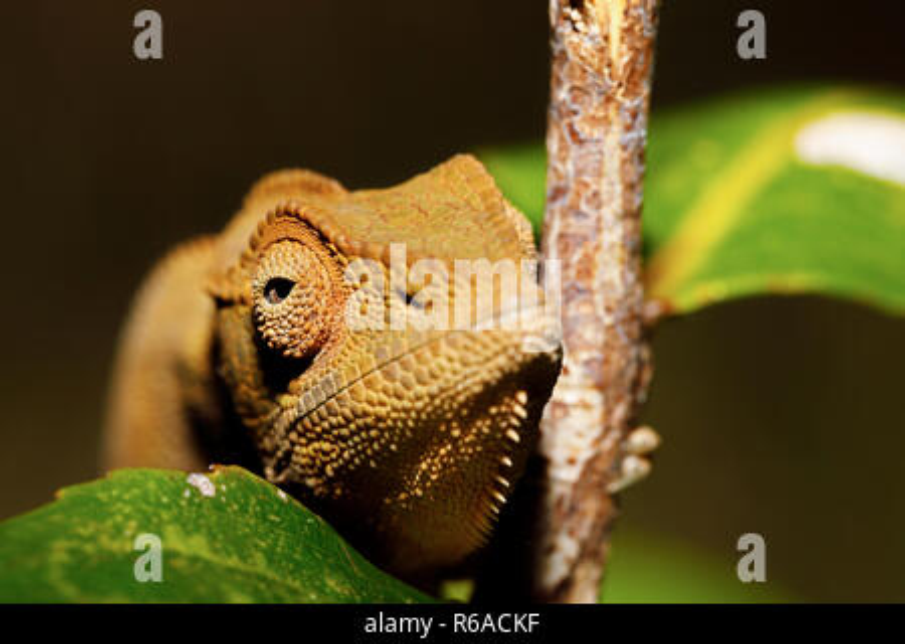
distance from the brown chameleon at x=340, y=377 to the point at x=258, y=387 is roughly 1.5 cm
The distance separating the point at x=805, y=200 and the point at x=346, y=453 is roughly 6.9 cm.
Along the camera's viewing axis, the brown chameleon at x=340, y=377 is 11.6 cm out.
